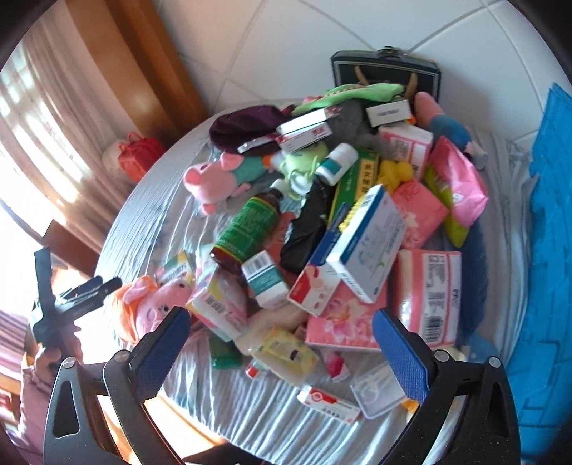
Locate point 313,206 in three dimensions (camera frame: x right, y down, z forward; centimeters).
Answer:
(4.1, -4.7, 27.9)

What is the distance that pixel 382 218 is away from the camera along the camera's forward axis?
0.222 meters

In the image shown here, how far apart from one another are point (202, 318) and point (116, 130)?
1.607m

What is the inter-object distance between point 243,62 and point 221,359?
2.702 feet

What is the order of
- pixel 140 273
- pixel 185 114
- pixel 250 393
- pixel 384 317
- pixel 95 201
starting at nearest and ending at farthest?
pixel 384 317 → pixel 250 393 → pixel 140 273 → pixel 185 114 → pixel 95 201

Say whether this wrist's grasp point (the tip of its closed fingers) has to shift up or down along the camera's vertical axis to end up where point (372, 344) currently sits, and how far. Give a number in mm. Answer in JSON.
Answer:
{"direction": "down", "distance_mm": 67}

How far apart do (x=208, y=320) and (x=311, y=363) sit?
128mm

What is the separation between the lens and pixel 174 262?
362mm

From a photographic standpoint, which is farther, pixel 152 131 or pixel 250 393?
pixel 152 131

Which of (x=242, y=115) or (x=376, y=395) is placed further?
(x=242, y=115)

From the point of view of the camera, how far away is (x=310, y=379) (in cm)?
24.0

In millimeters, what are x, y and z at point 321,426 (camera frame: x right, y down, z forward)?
(49, 229, 203)

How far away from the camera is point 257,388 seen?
9.77 inches

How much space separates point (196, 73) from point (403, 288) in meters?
0.945

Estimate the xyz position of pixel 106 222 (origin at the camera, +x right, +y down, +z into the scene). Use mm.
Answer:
(-1244, -152, 1195)

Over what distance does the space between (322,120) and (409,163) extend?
0.494 ft

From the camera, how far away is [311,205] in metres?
0.281

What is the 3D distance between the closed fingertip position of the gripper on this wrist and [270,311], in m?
0.136

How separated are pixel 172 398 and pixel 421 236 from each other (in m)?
0.446

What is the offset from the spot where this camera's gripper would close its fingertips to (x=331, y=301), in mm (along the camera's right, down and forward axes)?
(52, 25, 97)

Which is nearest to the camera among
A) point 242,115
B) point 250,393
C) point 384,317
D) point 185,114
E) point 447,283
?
point 384,317

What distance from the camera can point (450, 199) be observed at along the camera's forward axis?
263mm

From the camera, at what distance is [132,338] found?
259 millimetres

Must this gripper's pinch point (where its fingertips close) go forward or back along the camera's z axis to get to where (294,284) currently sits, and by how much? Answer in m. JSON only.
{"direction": "forward", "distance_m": 0.110}

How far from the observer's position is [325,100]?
10.68 inches

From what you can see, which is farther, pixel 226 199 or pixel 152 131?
pixel 152 131

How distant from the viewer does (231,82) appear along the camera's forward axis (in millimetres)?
636
